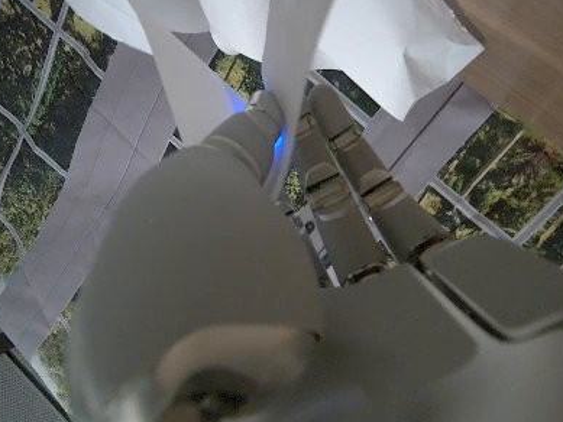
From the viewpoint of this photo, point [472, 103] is 38.5 cm away.
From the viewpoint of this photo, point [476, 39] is 25.9 cm away.
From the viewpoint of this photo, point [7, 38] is 57.4 cm away.
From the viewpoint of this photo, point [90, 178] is 58.0 cm away.
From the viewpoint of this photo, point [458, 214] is 40.1 cm away.
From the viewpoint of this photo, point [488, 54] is 27.3 cm away.
